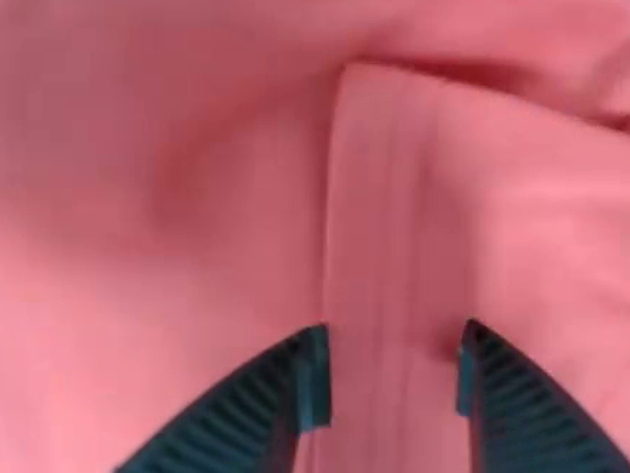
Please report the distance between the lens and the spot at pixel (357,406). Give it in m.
0.138m.
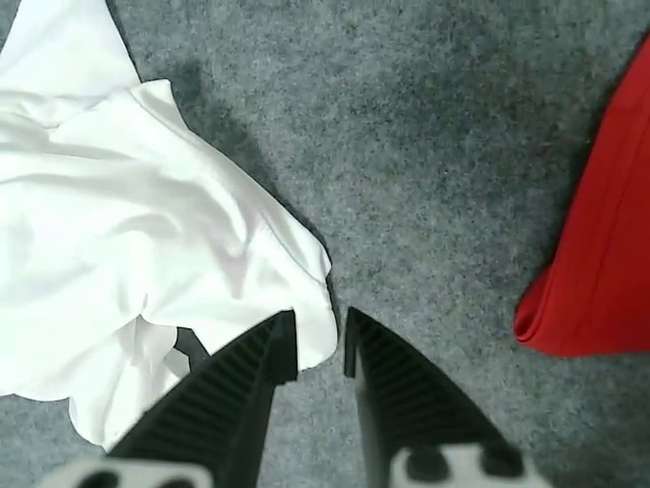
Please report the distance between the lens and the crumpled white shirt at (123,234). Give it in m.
0.183m.
